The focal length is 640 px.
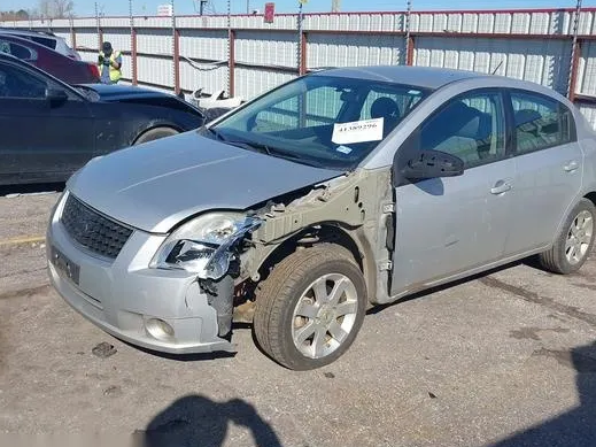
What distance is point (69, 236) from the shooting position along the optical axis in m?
3.71

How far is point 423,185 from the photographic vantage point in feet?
12.9

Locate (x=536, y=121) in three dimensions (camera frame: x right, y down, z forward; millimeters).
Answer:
(1827, -782, 4843)

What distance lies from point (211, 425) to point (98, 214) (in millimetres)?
1298

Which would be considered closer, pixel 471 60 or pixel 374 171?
pixel 374 171

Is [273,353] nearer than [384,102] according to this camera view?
Yes

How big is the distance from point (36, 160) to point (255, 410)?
4687 millimetres

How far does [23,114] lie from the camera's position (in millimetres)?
6716

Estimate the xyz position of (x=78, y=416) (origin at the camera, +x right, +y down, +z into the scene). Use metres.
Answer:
(-1.08, 0.95, 3.18)

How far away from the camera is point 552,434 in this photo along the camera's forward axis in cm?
320

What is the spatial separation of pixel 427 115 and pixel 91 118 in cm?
437

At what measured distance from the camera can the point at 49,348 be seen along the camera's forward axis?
3.82 m

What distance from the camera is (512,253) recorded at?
4750 mm

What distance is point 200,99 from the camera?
14.9 metres

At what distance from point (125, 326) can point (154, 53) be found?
54.2 ft

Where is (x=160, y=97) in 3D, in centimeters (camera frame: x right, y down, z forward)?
(-165, -151, 767)

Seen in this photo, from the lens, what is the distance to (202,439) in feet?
9.95

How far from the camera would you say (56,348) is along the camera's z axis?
3.82 meters

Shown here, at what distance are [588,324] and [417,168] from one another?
73.7 inches

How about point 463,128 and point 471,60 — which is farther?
point 471,60

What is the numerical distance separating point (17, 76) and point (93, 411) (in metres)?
4.78

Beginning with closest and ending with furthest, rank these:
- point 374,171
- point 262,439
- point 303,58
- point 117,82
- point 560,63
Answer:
point 262,439 → point 374,171 → point 560,63 → point 303,58 → point 117,82

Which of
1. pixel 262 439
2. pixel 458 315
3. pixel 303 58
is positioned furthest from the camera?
pixel 303 58
